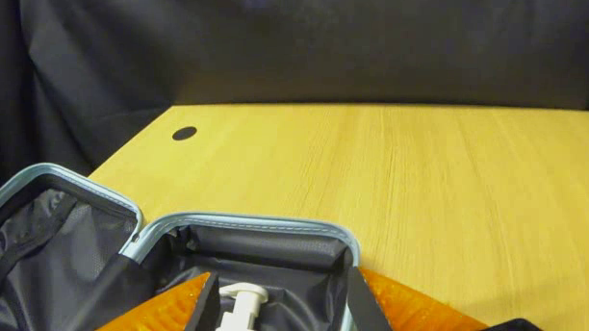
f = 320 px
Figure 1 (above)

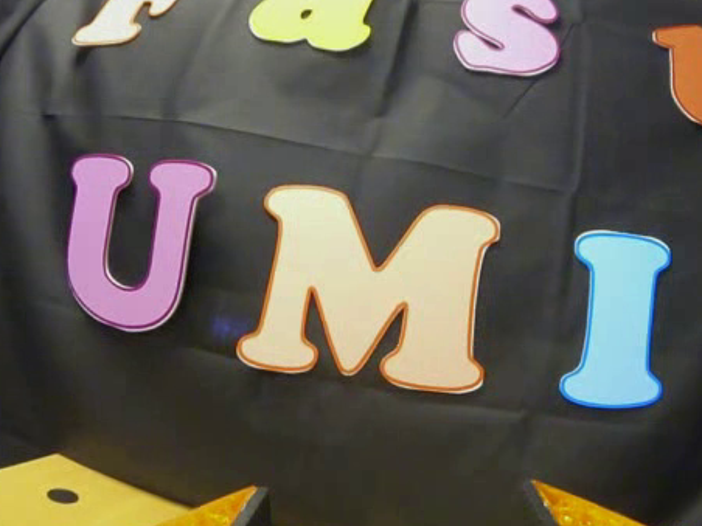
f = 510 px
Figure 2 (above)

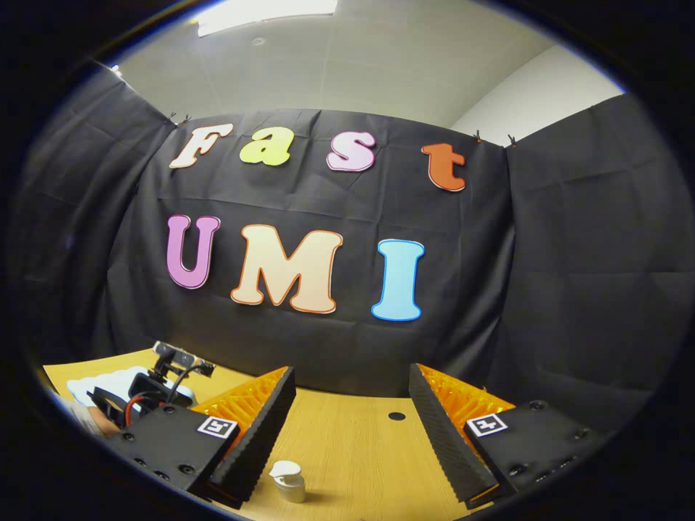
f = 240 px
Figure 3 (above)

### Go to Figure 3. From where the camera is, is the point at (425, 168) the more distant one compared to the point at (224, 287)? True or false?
True

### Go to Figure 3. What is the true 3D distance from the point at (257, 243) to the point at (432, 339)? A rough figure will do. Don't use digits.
Seventy-five centimetres

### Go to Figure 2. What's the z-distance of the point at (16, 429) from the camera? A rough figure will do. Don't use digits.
Seventy-nine centimetres

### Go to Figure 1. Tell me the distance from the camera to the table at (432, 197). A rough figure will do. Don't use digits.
Thirty-nine centimetres

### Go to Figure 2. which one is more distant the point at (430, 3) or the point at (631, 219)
The point at (430, 3)

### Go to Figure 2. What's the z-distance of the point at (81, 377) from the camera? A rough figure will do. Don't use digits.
Seventy-seven centimetres

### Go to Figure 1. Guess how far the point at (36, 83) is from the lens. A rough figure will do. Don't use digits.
Sixty centimetres

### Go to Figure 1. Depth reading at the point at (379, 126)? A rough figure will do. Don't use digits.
Fifty-six centimetres

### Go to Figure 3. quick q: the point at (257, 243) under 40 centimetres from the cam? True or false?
False

